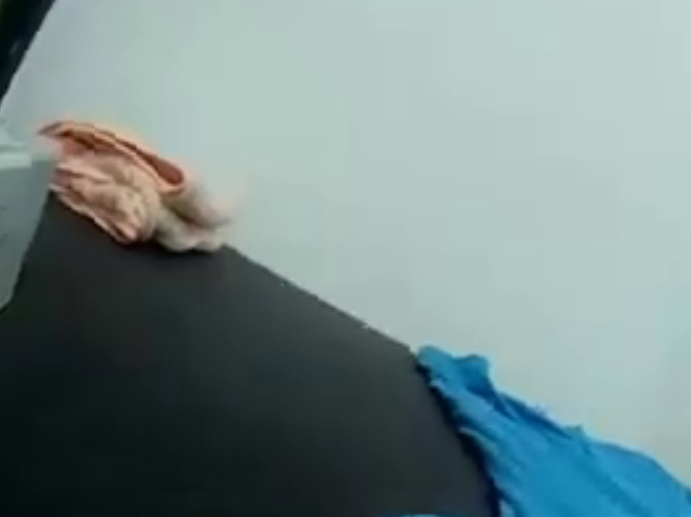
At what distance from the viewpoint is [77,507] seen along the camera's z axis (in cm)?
13.2

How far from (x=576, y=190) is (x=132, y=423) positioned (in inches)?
24.46

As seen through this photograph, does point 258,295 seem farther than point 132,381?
Yes

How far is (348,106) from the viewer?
2.100ft

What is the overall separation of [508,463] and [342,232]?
1.201 feet

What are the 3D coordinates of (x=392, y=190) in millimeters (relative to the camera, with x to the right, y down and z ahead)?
(53, -80, 657)

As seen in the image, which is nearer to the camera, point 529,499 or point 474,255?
point 529,499

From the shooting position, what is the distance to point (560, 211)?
66.9 cm

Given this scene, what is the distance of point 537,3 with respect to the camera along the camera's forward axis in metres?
0.633

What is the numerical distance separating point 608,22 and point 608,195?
0.243 meters

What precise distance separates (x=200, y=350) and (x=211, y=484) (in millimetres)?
127

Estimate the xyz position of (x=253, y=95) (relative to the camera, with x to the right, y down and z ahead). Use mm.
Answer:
(-117, -189, 631)

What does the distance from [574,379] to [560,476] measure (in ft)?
1.091

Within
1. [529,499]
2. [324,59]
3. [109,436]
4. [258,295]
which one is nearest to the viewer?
[109,436]

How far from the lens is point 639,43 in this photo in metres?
0.644

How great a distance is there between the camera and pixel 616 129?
0.658 meters

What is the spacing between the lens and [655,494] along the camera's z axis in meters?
0.518

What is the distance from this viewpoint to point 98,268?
32.8 centimetres

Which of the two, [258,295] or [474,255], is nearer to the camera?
[258,295]

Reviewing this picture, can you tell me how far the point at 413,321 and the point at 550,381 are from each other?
209 millimetres

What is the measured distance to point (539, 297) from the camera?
0.683 metres

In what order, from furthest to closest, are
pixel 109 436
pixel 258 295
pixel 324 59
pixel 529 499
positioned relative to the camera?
pixel 324 59, pixel 258 295, pixel 529 499, pixel 109 436

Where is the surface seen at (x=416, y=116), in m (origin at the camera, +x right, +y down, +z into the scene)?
(0.075, -0.168, 0.645)
